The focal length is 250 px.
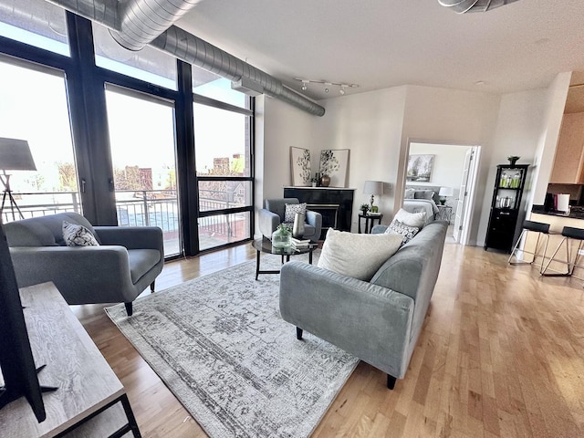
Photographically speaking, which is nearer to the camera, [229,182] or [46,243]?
[46,243]

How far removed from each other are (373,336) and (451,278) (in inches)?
95.7

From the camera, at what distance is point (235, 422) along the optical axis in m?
1.28

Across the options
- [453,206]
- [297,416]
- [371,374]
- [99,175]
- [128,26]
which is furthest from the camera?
[453,206]

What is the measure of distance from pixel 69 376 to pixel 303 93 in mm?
5268

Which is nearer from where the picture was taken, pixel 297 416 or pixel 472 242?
pixel 297 416

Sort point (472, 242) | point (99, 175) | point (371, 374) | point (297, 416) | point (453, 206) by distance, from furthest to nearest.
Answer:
point (453, 206), point (472, 242), point (99, 175), point (371, 374), point (297, 416)

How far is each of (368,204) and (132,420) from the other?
4.63 m

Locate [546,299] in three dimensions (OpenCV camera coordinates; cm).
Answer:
(283, 90, 275)

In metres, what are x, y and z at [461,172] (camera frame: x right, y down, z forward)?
(4.92, -1.37, 7.19)

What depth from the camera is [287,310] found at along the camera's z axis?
183 cm

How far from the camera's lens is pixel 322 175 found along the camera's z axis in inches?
215

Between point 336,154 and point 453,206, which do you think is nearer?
point 336,154

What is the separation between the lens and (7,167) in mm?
1887

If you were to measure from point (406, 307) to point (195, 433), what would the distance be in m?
1.25

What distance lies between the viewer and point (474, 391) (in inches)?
60.2

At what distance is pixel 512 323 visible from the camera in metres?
2.28

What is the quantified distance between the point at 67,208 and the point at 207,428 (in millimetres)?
2722

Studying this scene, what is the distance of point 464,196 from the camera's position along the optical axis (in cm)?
506

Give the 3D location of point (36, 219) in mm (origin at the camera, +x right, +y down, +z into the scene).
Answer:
(-2042, 4, 1972)

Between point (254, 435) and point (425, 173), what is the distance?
26.7 feet

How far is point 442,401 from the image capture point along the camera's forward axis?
1.44 m

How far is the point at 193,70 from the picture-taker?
3.46 metres
